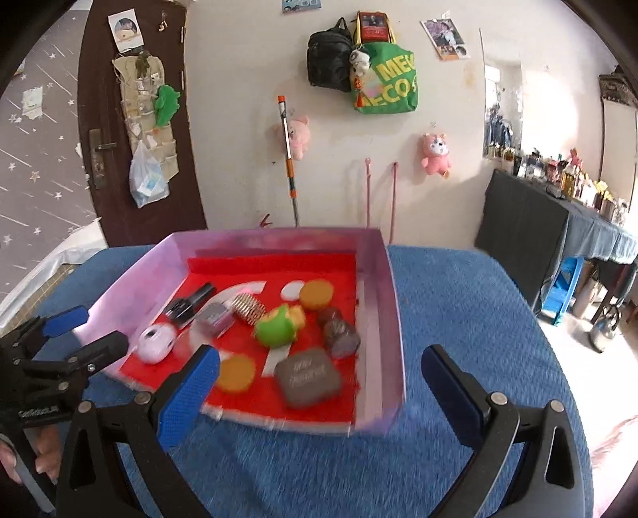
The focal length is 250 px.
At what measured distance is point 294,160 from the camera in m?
1.223

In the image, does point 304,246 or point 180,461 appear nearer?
point 180,461

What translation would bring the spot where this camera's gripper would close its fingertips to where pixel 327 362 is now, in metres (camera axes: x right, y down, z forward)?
(0.005, 0.034, 0.061)

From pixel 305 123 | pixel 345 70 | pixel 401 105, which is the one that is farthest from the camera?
pixel 305 123

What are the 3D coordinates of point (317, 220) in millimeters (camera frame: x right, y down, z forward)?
(-15, -332, 1415)

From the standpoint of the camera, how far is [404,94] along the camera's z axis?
840 mm

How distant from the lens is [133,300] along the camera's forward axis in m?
0.251

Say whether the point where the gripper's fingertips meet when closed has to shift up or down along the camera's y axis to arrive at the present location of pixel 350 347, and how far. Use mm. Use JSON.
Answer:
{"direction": "down", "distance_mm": 26}

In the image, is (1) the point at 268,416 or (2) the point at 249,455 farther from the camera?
(1) the point at 268,416

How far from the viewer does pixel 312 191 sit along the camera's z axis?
4.327ft

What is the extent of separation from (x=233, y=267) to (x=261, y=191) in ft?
3.786

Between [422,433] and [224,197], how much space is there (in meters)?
1.546

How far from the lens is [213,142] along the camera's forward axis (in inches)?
46.77

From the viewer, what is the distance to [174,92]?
77.8 cm

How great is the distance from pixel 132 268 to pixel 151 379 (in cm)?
15.2

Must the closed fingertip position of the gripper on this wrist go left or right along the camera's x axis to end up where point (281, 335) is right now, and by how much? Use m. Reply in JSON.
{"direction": "left", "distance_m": 0.035}

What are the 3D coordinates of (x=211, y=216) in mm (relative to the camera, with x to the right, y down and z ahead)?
(-721, -401, 1486)

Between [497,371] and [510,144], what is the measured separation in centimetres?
152.3

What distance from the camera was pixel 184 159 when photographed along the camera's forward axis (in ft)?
3.783

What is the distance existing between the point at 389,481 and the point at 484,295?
0.257 m

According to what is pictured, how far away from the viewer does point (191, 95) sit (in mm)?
1003

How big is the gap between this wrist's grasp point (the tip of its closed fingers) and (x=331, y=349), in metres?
0.079

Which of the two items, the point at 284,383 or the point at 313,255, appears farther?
the point at 313,255

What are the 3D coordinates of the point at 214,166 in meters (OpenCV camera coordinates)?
(-0.638, -0.670, 1.281)

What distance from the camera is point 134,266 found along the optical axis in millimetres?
255

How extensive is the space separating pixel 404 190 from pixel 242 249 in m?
1.170

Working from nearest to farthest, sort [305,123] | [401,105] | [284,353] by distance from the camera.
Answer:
[284,353] < [401,105] < [305,123]
